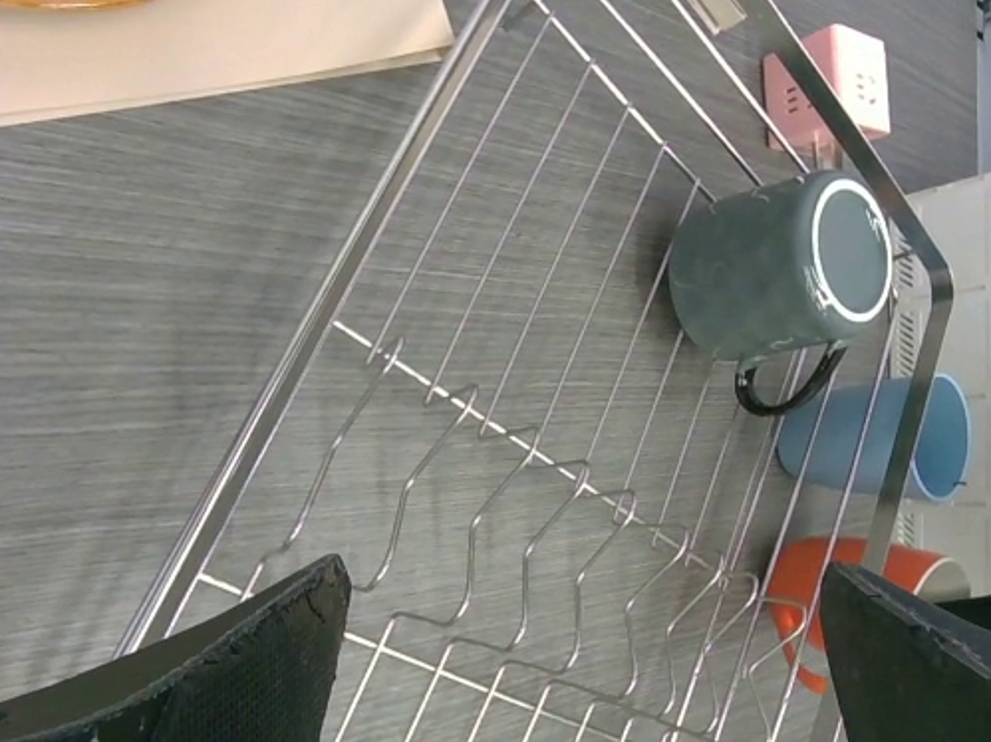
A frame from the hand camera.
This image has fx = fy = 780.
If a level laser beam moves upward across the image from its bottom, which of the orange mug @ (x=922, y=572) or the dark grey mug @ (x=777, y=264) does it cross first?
The orange mug
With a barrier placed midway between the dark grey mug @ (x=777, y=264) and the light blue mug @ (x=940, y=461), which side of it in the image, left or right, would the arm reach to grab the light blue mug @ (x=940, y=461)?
Right
